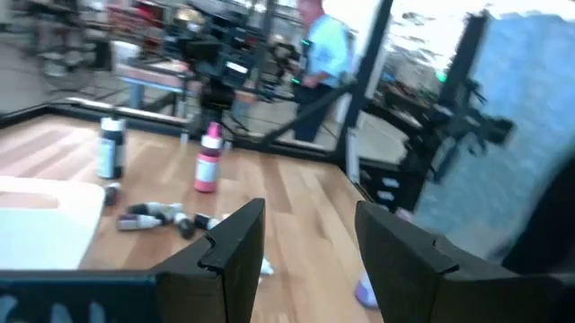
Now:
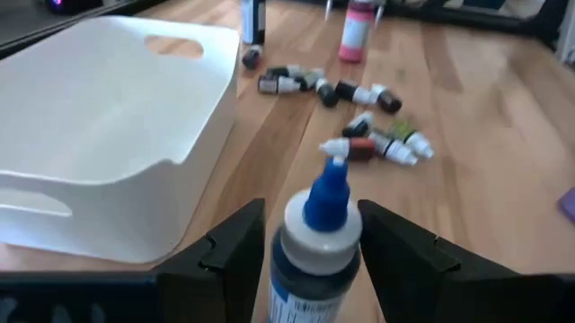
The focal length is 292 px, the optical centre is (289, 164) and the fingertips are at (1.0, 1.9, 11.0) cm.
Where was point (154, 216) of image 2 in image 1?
out of view
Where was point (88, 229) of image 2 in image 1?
out of view
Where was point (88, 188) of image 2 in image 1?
out of view
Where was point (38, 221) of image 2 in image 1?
out of view
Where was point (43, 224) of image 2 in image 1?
out of view
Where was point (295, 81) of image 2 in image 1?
[155, 217]
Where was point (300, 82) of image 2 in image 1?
[160, 218]
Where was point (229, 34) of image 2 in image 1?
[91, 189]
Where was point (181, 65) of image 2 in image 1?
[36, 218]
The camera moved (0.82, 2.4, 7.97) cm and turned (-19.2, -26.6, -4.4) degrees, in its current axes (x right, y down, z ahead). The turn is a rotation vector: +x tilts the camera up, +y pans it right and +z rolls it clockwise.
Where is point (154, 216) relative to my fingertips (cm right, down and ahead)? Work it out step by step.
Same point in image 1: out of view, so can't triangulate
Depth by eye ≈ 15.5 cm
Right of the camera = (x − centre x) × depth ÷ focal length = (154 − 289) × 15.5 ÷ 292 = -7.2 cm
Down from the camera = (y − centre y) × depth ÷ focal length = (216 − 164) × 15.5 ÷ 292 = 2.8 cm
From the fingertips = (right, down, depth) − fingertips = (-7.2, 2.8, 15.5) − (1.0, 1.9, 11.0) = (-8.2, 0.9, 4.5) cm
If I closed now, would that point be between the fingertips? no
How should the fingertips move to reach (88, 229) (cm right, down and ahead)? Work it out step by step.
Same point in image 1: out of view, so can't triangulate
Depth by eye ≈ 15.1 cm
Right of the camera ≈ -10.6 cm
Down from the camera ≈ 3.4 cm
From the fingertips = (right, down, depth) − fingertips = (-10.6, 3.4, 15.1) − (1.0, 1.9, 11.0) = (-11.6, 1.5, 4.1) cm
If I closed now, would that point be between the fingertips? no
